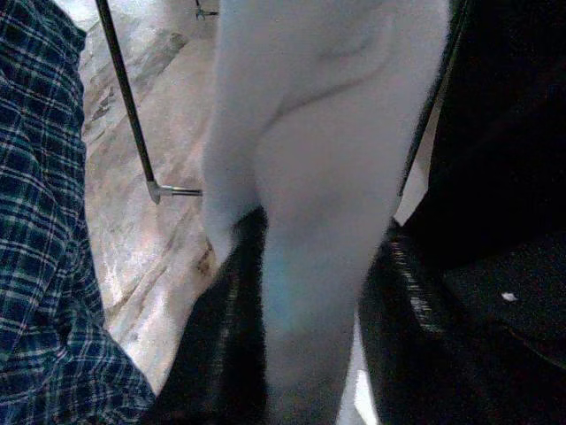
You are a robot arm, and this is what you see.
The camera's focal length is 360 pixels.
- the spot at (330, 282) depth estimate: 6.1cm
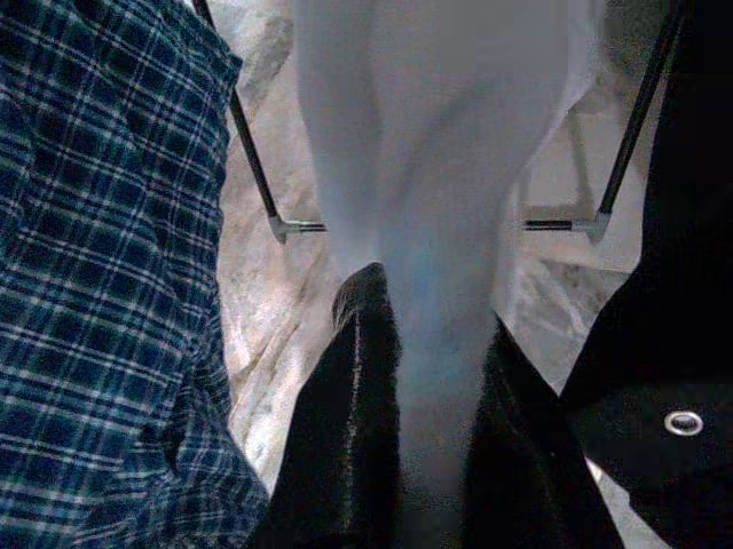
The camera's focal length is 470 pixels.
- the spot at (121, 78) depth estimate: 21.8cm
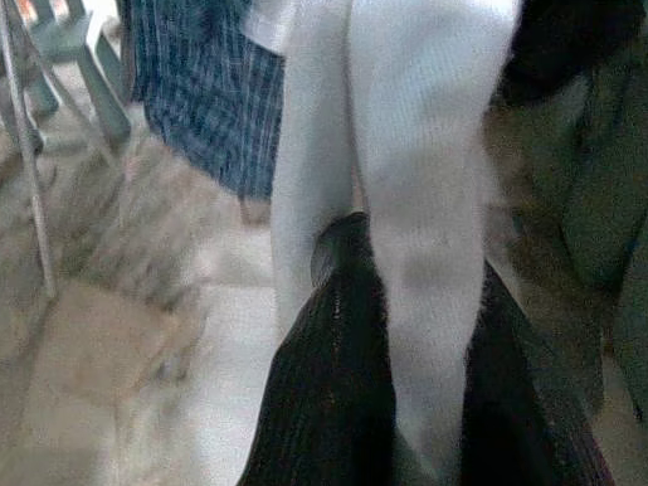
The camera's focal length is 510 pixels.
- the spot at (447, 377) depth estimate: 5.9cm
